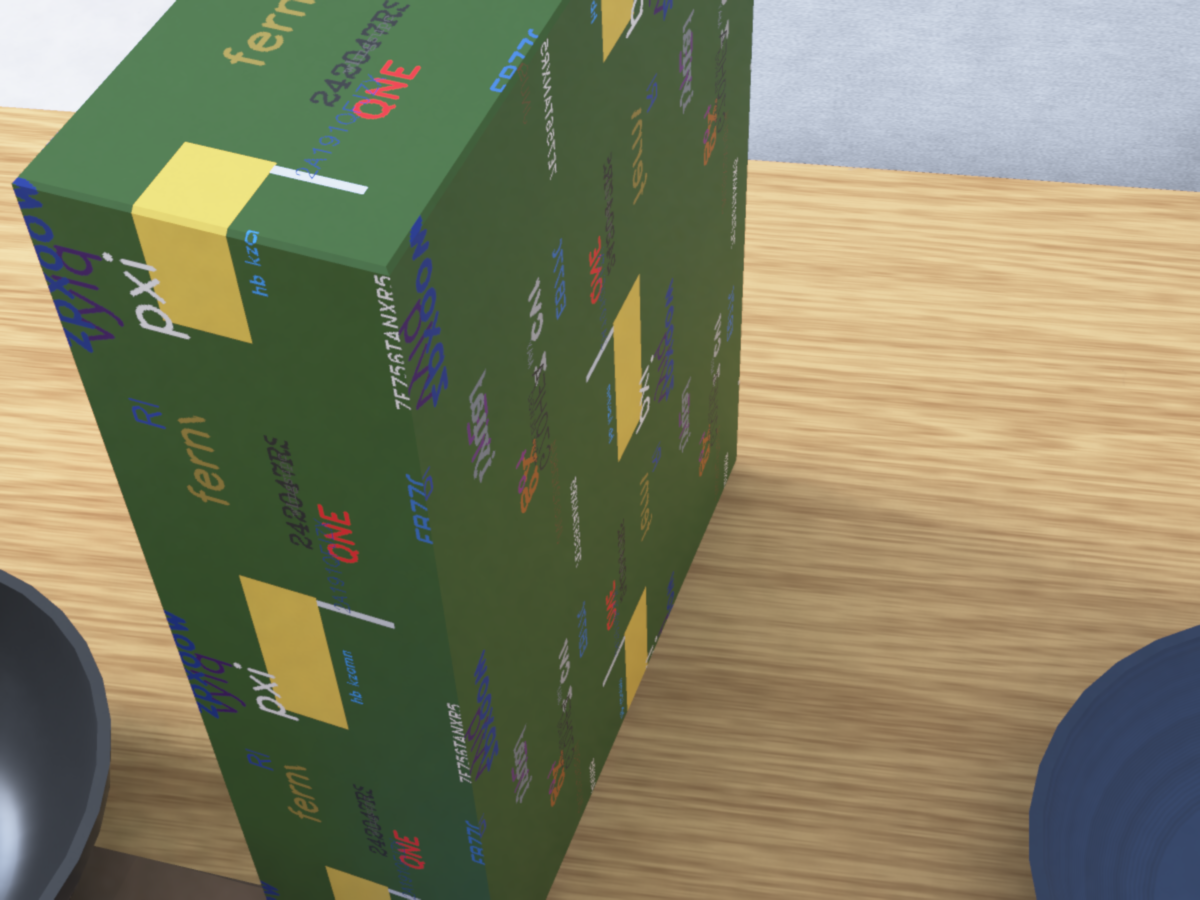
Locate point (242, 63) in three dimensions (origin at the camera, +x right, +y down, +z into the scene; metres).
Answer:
(-0.054, -0.058, 0.272)

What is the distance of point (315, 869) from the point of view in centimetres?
39.3

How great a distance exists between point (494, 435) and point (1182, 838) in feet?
0.712

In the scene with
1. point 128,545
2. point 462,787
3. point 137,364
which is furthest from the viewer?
point 128,545

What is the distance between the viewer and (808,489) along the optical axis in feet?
1.645

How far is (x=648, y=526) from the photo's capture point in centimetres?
42.4

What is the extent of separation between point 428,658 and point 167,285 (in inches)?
3.32

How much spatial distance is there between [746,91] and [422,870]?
0.186 m

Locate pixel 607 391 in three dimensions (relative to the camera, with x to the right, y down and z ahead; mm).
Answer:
(2, -12, 360)

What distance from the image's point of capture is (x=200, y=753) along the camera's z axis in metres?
0.451

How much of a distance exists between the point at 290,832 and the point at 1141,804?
0.196 m

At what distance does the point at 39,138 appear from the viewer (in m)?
0.616

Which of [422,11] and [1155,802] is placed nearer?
[422,11]

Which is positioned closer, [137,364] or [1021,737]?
[137,364]

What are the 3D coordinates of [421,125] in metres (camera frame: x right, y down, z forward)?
(-0.026, -0.047, 0.261)

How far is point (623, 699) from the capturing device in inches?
17.53

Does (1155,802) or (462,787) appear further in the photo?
(1155,802)

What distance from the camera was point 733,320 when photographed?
45.7 cm

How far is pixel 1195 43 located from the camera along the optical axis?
1699mm

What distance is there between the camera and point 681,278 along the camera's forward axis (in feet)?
1.294

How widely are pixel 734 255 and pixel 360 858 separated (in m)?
0.168

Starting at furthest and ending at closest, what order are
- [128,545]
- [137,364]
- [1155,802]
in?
[128,545] > [1155,802] > [137,364]

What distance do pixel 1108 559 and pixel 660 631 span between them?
0.402ft
